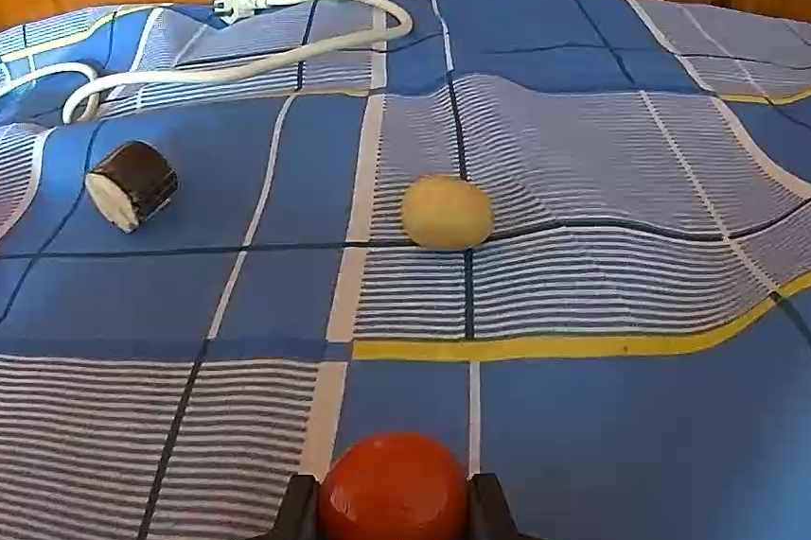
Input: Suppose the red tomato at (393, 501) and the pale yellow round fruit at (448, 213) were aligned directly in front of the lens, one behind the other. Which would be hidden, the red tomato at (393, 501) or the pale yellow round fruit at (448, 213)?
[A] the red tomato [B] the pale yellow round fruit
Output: B
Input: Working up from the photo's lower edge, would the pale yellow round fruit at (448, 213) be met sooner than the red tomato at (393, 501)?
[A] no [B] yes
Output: A
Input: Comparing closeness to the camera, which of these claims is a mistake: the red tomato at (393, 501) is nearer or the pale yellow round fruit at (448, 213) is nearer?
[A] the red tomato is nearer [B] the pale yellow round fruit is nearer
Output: B
